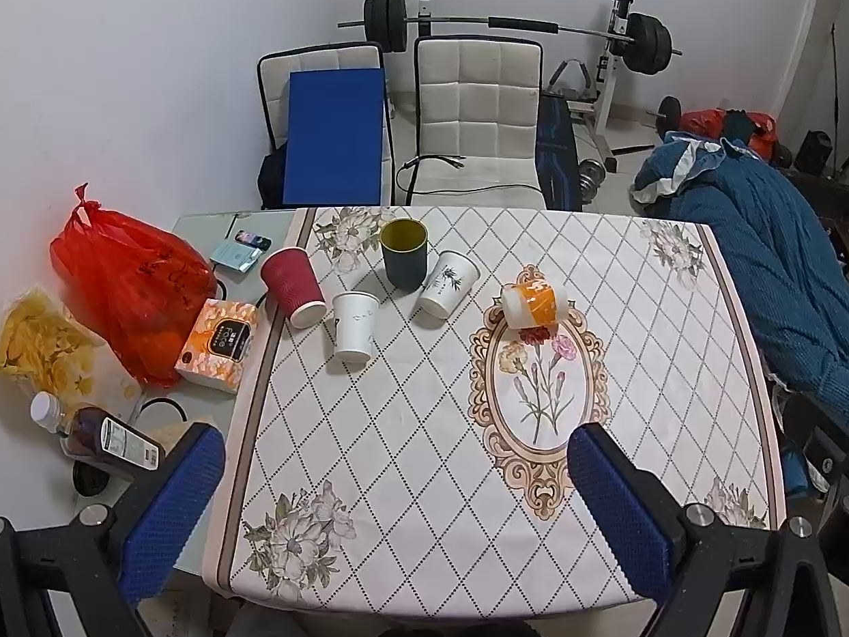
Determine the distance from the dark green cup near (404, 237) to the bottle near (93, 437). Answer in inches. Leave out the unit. 20.8
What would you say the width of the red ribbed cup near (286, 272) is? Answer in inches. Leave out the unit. 2.8
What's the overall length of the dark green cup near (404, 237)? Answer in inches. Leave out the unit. 4.4
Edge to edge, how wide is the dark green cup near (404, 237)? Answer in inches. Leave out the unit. 2.5
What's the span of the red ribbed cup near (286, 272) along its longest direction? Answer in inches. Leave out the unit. 5.1
